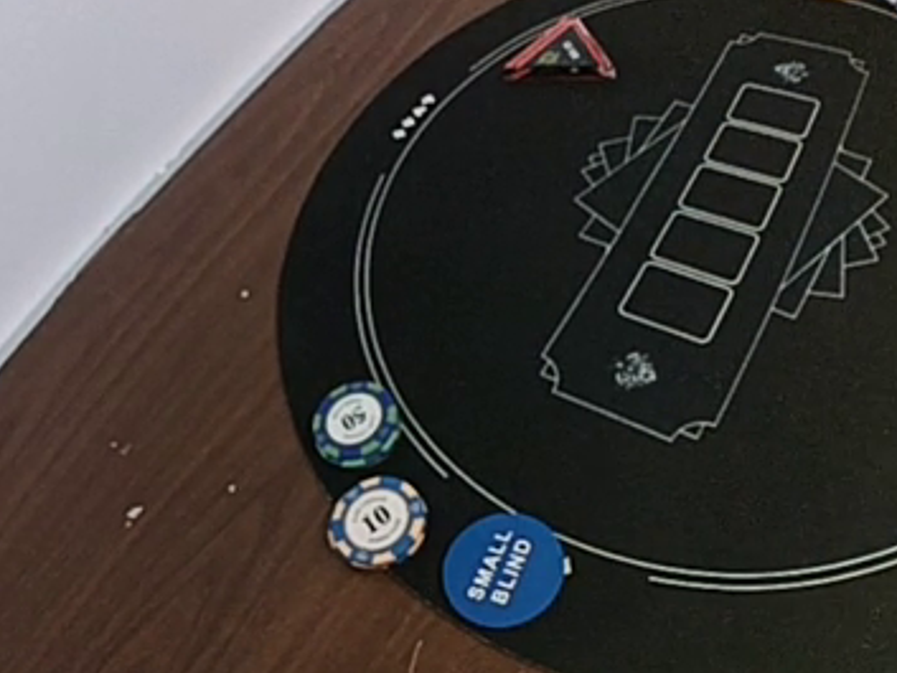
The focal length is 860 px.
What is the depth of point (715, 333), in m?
0.35
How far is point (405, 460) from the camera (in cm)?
37.4
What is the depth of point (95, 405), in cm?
47.5
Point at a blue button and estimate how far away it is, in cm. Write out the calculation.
Position in the image: (501, 565)
Endpoints: (445, 571), (562, 571)
Size in pixels = 562 - 445 = 117 px
Real size ~ 4.7 cm
Depth = focal length * real size / size in pixels = 860 * 4.7 / 117 = 34.5 cm
